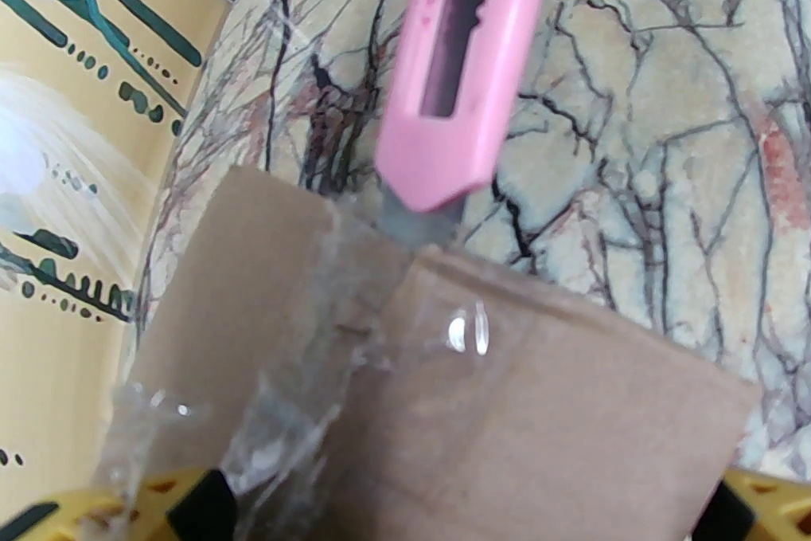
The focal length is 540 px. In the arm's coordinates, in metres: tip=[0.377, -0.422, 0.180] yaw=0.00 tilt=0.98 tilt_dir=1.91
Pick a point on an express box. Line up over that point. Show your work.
Express box: at (517, 426)
Where the gripper would land: (434, 489)
Offset right in the image ≈ 0.019 m
Offset up in the image ≈ 0.010 m
Image right, in the arm's axes = (cos(yaw), sin(yaw)) = (cos(0.00), sin(0.00)) = (1.000, 0.000)
Image up, in the arm's axes = (-sin(yaw), cos(yaw)) = (0.000, 1.000)
Move = offset right × image right + offset up × image up = 0.019 × (1.000, 0.000) + 0.010 × (0.000, 1.000) = (0.019, 0.010) m
New position = tip + move = (0.377, -0.422) + (0.019, 0.010) = (0.396, -0.412) m
Length of the move = √(0.019² + 0.010²) = 0.021 m
Lined up already (within 0.02 m)? 0.021 ≥ 0.02, so no
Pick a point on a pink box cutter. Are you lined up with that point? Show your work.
Pink box cutter: at (454, 84)
Where the gripper would land: (434, 489)
Offset right in the image ≈ 0.015 m
Offset up in the image ≈ 0.070 m
Image right, in the arm's axes = (cos(yaw), sin(yaw)) = (cos(0.00), sin(0.00)) = (1.000, 0.000)
Image up, in the arm's axes = (-sin(yaw), cos(yaw)) = (0.000, 1.000)
Move = offset right × image right + offset up × image up = 0.015 × (1.000, 0.000) + 0.070 × (0.000, 1.000) = (0.015, 0.070) m
New position = tip + move = (0.377, -0.422) + (0.015, 0.070) = (0.392, -0.352) m
Length of the move = √(0.015² + 0.070²) = 0.072 m
Lined up (within 0.02 m)? 0.072 ≥ 0.02, so no
